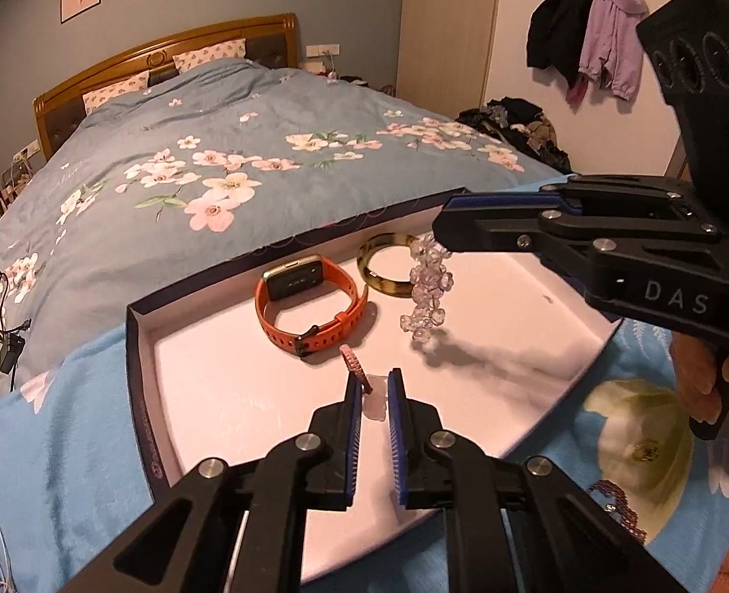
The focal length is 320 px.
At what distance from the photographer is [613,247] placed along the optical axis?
0.062 m

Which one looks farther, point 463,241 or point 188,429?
point 188,429

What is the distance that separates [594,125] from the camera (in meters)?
1.069

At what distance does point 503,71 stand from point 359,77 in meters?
1.090

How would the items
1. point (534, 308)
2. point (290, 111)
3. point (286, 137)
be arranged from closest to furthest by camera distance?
point (534, 308), point (286, 137), point (290, 111)

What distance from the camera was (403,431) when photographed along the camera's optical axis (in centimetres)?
8.4

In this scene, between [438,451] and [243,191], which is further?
[243,191]

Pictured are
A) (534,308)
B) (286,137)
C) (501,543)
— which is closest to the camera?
(501,543)

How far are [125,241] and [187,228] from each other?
0.096 metres

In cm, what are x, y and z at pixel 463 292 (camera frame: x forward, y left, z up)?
(22.5, -7.2, 0.3)

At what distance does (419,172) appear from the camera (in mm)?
538

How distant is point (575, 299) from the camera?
210 millimetres

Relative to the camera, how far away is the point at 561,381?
17.5 cm

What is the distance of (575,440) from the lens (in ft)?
0.478

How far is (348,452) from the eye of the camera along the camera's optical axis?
7.6 cm

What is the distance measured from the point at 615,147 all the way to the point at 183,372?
5.690 ft

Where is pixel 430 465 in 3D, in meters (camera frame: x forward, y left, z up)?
(0.072, -0.017, -0.043)

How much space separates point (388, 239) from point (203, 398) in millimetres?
181

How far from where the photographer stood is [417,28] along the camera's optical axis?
65.74 inches

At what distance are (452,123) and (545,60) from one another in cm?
89.8

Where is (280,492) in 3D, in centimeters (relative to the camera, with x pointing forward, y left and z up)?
(5.9, 1.9, -4.3)

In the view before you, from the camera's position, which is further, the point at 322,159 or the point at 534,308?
the point at 322,159

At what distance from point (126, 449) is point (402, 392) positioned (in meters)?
0.168
